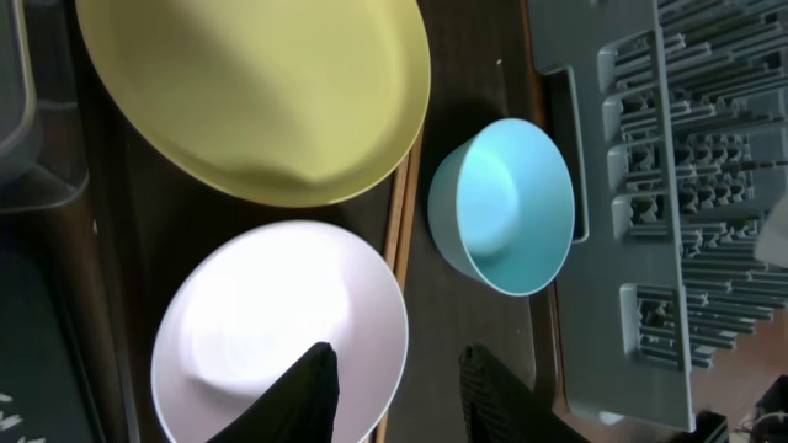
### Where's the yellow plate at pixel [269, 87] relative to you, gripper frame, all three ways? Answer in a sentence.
That's 7.3 centimetres left, 4.1 centimetres up and 16.8 centimetres forward.

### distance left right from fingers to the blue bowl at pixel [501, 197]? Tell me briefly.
8.5 centimetres right, approximately.

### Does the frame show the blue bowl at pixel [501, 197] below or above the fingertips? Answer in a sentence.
The blue bowl at pixel [501, 197] appears above the fingertips in the frame.

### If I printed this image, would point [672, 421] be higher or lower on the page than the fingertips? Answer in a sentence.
In the image, point [672, 421] appears lower than the fingertips.

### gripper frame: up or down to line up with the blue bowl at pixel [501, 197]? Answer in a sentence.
For pointing at the blue bowl at pixel [501, 197], the required vertical shift in the tool frame is down.

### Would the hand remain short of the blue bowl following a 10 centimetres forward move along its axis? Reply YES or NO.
YES.

